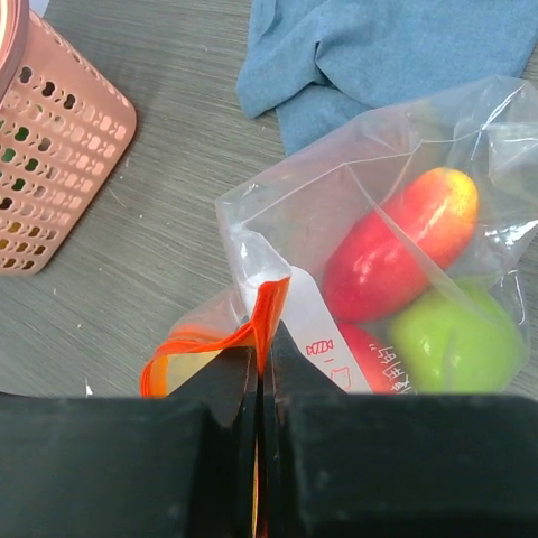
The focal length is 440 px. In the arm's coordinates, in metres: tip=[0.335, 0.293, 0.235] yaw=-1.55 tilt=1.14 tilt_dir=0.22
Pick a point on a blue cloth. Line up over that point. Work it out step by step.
Blue cloth: pixel (327, 61)
Spot straight below the gripper: (374, 352)
Error right in the image ≈ -0.013 m
Error up in the image ≈ 0.223 m
Image right, in the arm's axes = (cos(yaw), sin(yaw)) = (cos(-1.55), sin(-1.55)) = (0.021, -1.000)
Image up, in the arm's axes = (-sin(yaw), cos(yaw)) = (1.000, 0.021)
Move = error right × image right + error up × image up = -0.013 × (0.021, -1.000) + 0.223 × (1.000, 0.021) = (0.223, 0.018) m
Goal = tip + move = (0.335, 0.293) + (0.223, 0.018) = (0.558, 0.311) m
Length of the move = √(0.223² + 0.018²) = 0.224 m
Already lined up (within 0.02 m)? 0.224 ≥ 0.02, so no
